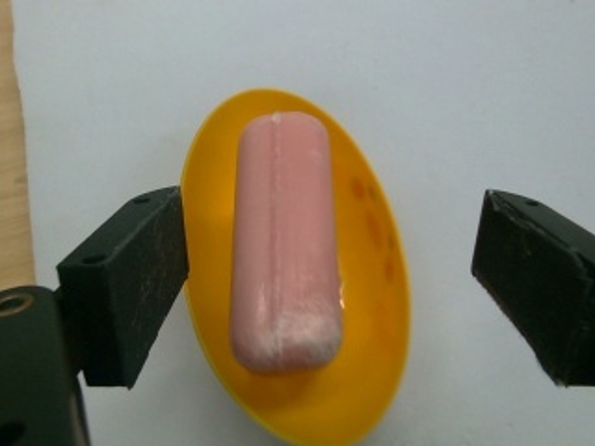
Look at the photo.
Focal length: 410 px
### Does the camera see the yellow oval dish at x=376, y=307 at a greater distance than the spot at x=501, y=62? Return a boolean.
False

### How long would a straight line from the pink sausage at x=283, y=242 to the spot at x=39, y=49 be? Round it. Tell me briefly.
roughly 0.22m

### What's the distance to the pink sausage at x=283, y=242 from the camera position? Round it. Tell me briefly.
Estimated at 0.12m.

